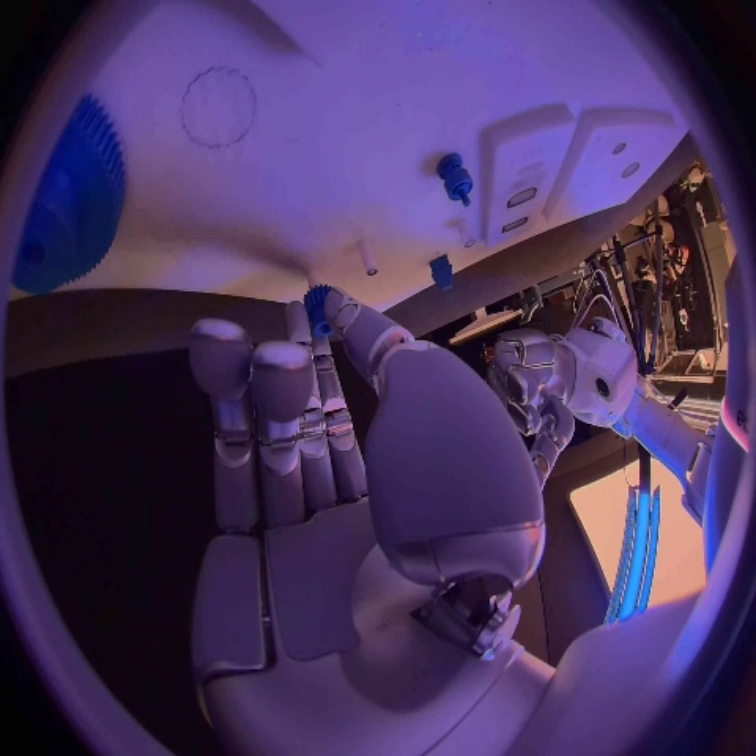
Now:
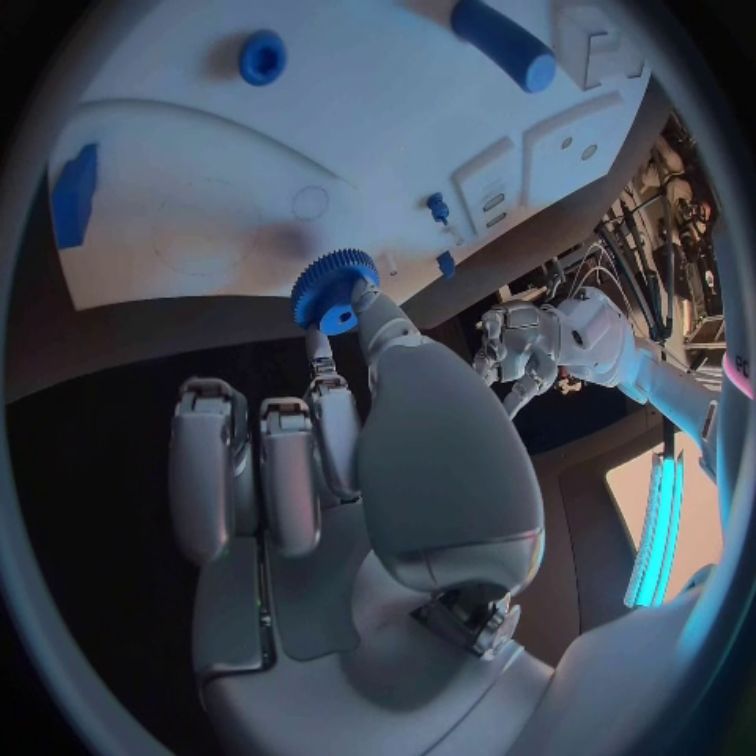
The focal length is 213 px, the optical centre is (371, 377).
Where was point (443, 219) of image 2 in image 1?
[463, 197]
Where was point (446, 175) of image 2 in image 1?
[478, 125]
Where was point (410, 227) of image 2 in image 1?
[407, 204]
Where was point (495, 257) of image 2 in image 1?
[492, 272]
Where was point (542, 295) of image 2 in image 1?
[517, 318]
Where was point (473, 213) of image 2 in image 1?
[494, 205]
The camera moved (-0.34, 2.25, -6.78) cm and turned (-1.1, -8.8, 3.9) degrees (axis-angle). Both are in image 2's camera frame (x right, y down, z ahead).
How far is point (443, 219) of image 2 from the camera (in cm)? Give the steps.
Match in image 1: (463, 197)
Lens distortion: too large to triangulate
Estimated depth ≈ 14.2 cm
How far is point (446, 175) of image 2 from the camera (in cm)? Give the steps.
Match in image 1: (478, 125)
Lens distortion: too large to triangulate
Estimated depth ≈ 12.1 cm
